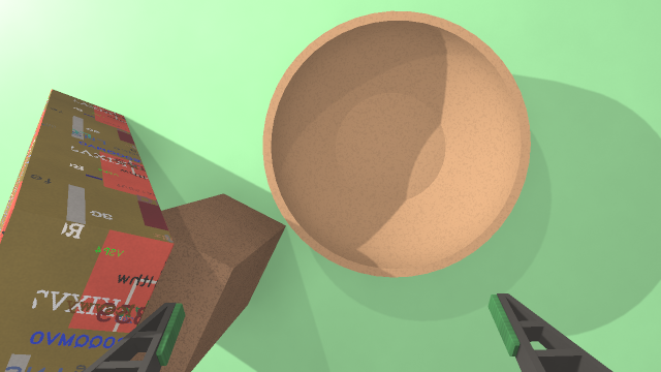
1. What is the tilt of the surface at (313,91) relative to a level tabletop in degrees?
47 degrees
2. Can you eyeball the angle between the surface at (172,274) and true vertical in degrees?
90 degrees
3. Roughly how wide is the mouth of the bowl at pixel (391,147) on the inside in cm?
14 cm
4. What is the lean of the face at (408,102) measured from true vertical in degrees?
90 degrees
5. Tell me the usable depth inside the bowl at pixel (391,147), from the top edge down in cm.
4 cm
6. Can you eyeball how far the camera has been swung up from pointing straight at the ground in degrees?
8 degrees
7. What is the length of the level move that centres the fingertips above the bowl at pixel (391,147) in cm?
6 cm
